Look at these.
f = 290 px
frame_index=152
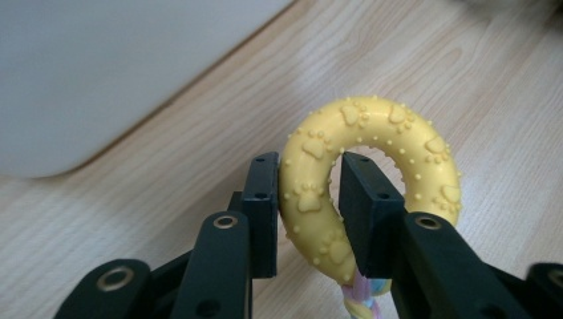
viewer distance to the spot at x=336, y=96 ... 19.5 centimetres
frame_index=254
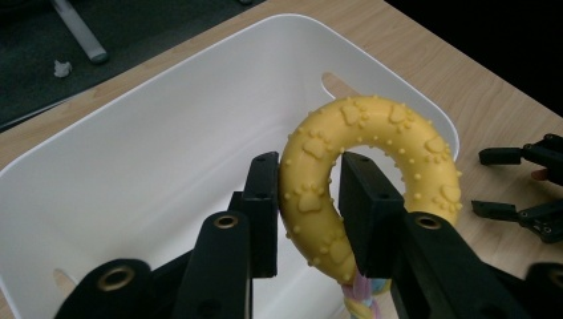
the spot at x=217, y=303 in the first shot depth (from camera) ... 5.0 centimetres
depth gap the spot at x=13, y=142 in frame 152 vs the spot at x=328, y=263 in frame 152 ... 2.5 centimetres
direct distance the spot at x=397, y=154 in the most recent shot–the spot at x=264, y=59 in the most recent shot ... 19.6 centimetres
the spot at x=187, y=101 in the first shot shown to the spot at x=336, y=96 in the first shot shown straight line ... 9.8 centimetres
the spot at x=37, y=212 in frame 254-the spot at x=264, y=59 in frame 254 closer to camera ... The spot at x=37, y=212 in frame 254
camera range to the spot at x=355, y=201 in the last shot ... 8.6 centimetres
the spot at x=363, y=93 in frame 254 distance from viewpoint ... 24.8 centimetres
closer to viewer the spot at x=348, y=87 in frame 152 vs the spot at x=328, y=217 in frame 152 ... The spot at x=328, y=217 in frame 152
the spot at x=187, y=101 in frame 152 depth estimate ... 18.4 centimetres
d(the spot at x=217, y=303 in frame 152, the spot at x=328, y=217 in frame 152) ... 5.1 centimetres
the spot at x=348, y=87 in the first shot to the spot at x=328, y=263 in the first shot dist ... 14.0 centimetres
